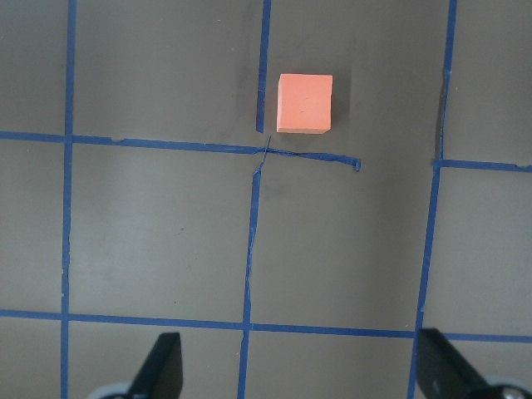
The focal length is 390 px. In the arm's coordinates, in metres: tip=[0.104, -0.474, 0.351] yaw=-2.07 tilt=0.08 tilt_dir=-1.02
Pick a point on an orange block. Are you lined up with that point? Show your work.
Orange block: pixel (303, 95)
Spot straight below the gripper: (269, 234)
Error right in the picture ≈ 0.041 m
Error up in the picture ≈ 0.166 m
Picture right, in the arm's axes = (cos(yaw), sin(yaw)) = (cos(-2.07), sin(-2.07)) = (-0.479, -0.878)
Picture up, in the arm's axes = (-sin(yaw), cos(yaw)) = (0.878, -0.479)
Move = error right · picture right + error up · picture up = 0.041 · (-0.479, -0.878) + 0.166 · (0.878, -0.479) = (0.126, -0.116) m
Target = tip + move = (0.104, -0.474) + (0.126, -0.116) = (0.230, -0.590) m
Distance to move = √(0.126² + (-0.116)²) = 0.171 m
Lined up (within 0.02 m)? 0.171 ≥ 0.02, so no
